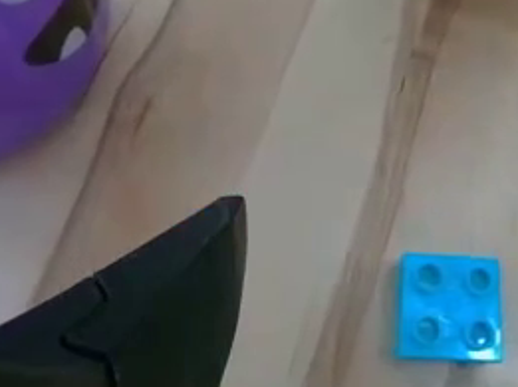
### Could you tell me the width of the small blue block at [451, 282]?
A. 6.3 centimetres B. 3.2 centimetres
B

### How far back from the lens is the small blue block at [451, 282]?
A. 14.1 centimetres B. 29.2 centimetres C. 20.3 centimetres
C

